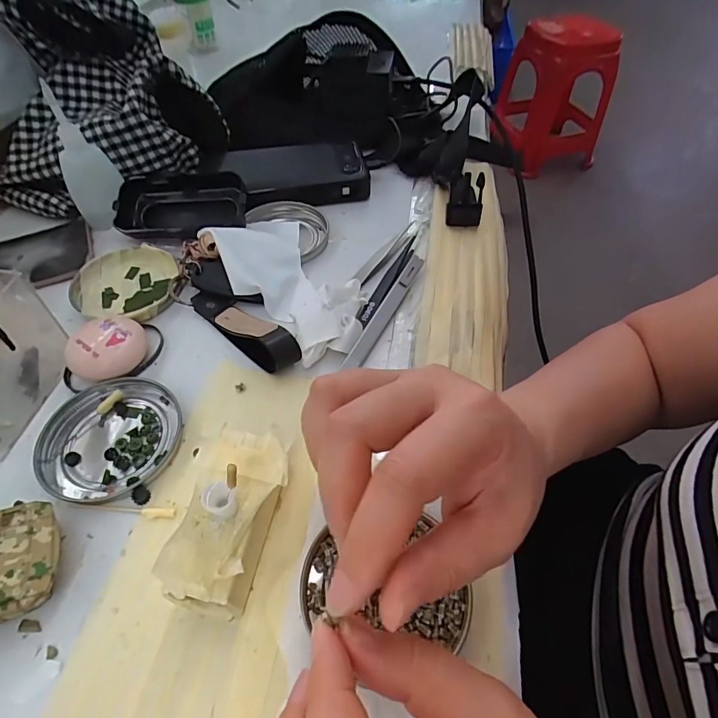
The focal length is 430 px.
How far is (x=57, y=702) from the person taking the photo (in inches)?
7.39

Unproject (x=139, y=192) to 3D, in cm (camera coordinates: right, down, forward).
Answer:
(-19.5, -14.8, 38.3)

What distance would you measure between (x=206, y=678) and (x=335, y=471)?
13.3 cm

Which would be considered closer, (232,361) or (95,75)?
(232,361)

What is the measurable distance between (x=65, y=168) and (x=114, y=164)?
0.119 ft

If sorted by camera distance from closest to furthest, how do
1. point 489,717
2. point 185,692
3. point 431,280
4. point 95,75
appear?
1. point 489,717
2. point 185,692
3. point 431,280
4. point 95,75

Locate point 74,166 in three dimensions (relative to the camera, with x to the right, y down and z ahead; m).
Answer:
(-0.228, -0.154, 0.346)

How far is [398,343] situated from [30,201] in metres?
0.354

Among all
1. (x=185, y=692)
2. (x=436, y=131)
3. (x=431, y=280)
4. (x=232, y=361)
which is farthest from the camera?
(x=436, y=131)

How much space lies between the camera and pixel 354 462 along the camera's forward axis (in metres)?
0.139

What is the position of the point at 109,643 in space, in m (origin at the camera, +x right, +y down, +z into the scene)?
(-0.115, 0.132, 0.200)

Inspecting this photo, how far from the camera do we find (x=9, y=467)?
0.253 m

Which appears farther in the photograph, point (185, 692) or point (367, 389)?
point (185, 692)

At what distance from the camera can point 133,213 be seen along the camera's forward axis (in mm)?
384

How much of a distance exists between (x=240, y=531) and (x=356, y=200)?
1.049 ft

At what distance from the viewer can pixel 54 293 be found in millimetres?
331

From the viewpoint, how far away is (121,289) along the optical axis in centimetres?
33.9

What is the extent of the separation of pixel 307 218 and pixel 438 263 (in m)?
0.131

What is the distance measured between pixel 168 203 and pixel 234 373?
192mm

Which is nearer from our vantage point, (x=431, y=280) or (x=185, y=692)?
(x=185, y=692)

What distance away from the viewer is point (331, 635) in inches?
5.14

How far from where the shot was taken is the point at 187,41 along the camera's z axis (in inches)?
25.45

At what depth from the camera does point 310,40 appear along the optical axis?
1.627 feet
